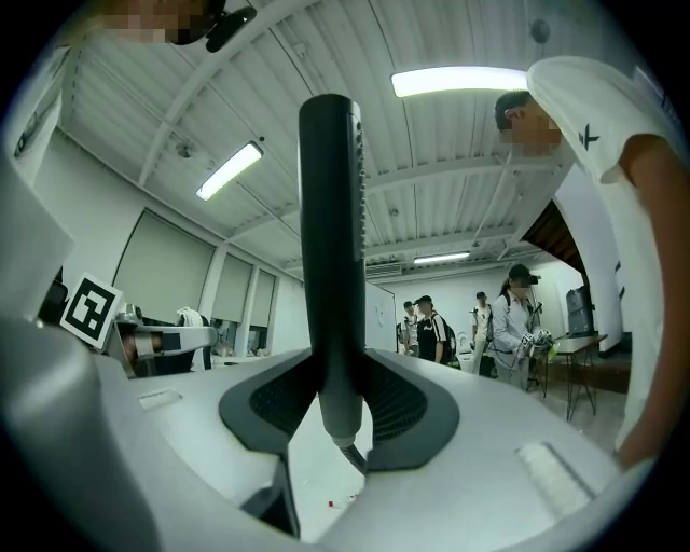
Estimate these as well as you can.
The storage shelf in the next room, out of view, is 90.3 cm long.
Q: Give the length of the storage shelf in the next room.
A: 90.3 cm
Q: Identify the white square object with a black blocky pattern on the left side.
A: It is a printed fiducial marker, like an AR tag.
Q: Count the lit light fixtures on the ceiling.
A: There are three lit light fixtures on the ceiling.
Q: Camera distance of the spot at (x=377, y=203)? Answer in centimeters. Tell me briefly.
A: Roughly 223 centimetres from the viewpoint.
Q: What's the depth of the spot at (x=332, y=270) in this frame? Answer in centimeters. Tell me briefly.
A: 8 centimetres or so.
Q: In the actual world, the spot at (x=332, y=270) is how far from the spot at (x=468, y=244)? Answer in centimeters. Tell me briefly.
A: Estimated: 384 centimetres.
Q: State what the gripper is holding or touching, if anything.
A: A dark, upright cylindrical object
